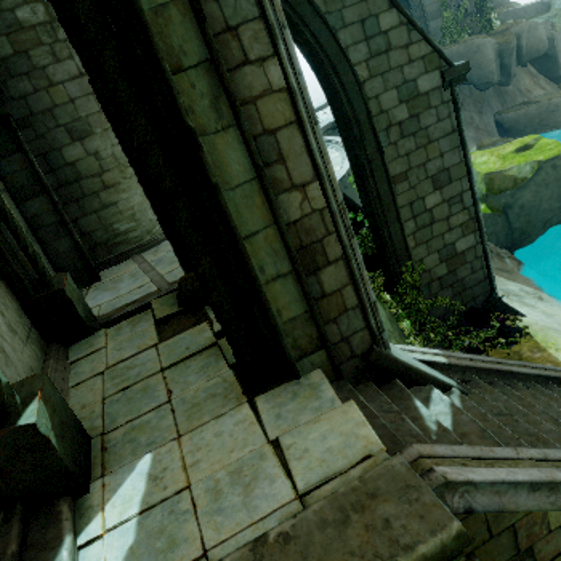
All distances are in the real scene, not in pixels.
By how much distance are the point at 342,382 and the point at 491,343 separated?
5895 millimetres

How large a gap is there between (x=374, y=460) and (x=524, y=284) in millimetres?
11922

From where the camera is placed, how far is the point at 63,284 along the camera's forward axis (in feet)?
28.1

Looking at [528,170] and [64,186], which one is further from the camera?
[528,170]

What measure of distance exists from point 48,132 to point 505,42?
24.6 m

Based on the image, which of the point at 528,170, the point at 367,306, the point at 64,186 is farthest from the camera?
the point at 528,170

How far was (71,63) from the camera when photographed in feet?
38.3

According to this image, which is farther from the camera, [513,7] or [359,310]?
[513,7]

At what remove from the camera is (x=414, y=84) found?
363 inches

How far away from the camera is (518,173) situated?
1510cm

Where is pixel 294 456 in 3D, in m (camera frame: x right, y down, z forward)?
(0.13, 1.52, 4.36)

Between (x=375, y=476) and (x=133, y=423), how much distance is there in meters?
3.15

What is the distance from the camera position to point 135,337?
7.95 meters

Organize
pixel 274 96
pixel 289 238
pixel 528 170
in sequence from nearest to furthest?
1. pixel 274 96
2. pixel 289 238
3. pixel 528 170

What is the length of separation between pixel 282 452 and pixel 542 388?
4.62 m

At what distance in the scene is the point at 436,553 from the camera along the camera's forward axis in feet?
10.3

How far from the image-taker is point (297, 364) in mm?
5425

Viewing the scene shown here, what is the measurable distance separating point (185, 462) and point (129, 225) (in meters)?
8.92

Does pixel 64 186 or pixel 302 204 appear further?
pixel 64 186

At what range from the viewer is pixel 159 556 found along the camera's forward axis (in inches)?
156

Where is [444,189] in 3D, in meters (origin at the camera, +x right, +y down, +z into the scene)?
(3.27, -1.78, 10.04)

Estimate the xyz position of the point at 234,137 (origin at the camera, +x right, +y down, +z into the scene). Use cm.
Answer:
(-39, -125, 459)

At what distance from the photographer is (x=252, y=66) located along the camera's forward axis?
453cm
